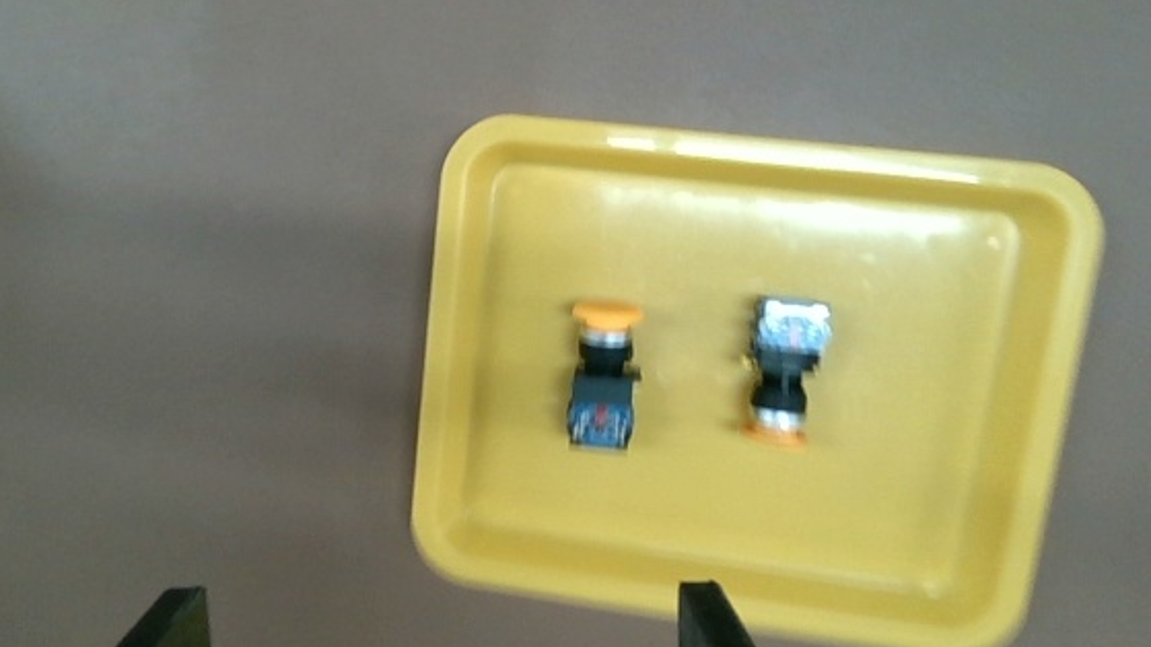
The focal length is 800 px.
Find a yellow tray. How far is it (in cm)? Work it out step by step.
Position in the image: (888, 534)
Edges: (427, 359), (1064, 418)
Size in pixels = √((1064 − 427)² + (418 − 359)²) = 640 px
True size ≈ 33.5 cm
Distance from the camera = focal length × true size / size in pixels = 800 × 33.5 / 640 = 41.9 cm
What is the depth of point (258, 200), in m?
0.48
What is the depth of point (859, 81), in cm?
41.9
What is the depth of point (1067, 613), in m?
0.44
